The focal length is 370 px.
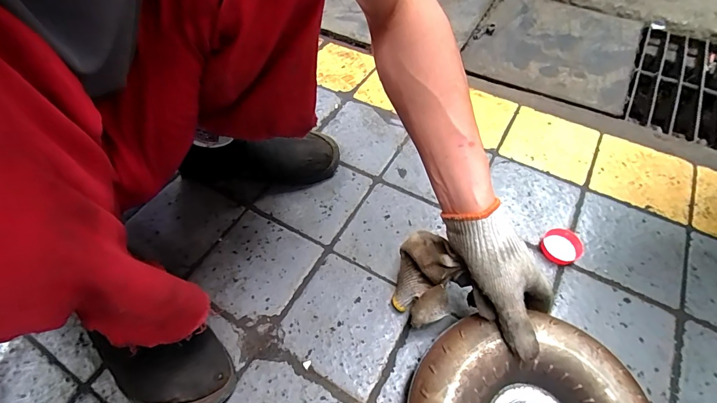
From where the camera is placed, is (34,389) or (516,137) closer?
(34,389)

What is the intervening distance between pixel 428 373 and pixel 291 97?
33.4cm

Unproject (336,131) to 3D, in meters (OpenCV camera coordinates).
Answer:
(-0.042, -0.132, 0.704)

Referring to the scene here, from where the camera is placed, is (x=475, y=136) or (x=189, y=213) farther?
(x=189, y=213)

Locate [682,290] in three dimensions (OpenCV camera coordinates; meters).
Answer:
(0.453, 0.124, 0.521)

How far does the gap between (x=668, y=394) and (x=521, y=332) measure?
0.24 meters

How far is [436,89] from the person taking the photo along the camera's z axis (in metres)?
0.38

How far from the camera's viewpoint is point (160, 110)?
0.38 m

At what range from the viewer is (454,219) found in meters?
0.40

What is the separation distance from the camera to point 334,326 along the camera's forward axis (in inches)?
19.51

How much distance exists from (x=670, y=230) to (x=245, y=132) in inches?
25.35

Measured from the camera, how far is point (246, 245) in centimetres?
56.7

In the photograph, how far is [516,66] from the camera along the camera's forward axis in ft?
2.79

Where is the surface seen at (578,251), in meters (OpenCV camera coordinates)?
(0.320, 0.073, 0.542)

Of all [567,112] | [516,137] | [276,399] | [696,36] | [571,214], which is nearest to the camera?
[276,399]

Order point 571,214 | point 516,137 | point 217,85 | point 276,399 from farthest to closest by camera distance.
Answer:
point 516,137
point 571,214
point 276,399
point 217,85

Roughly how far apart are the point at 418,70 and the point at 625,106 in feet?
2.13

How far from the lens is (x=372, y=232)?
0.58 meters

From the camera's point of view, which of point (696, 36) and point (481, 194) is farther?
point (696, 36)

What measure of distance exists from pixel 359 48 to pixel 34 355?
787mm

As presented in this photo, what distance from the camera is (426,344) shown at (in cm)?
48.1

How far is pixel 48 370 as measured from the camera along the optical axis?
18.42 inches

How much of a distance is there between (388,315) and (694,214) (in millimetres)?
515
